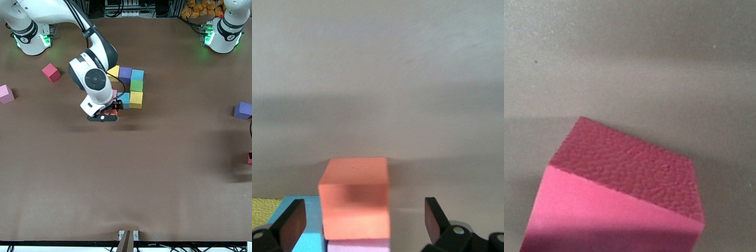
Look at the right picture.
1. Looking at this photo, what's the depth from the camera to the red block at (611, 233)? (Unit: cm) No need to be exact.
Approx. 14 cm
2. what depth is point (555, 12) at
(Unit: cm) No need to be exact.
Approx. 17 cm
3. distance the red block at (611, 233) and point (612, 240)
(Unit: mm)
Approx. 3 mm
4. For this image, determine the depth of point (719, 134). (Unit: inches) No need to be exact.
Approx. 7 in
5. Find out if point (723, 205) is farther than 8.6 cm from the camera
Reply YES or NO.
YES
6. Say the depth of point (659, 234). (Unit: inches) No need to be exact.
Approx. 5 in
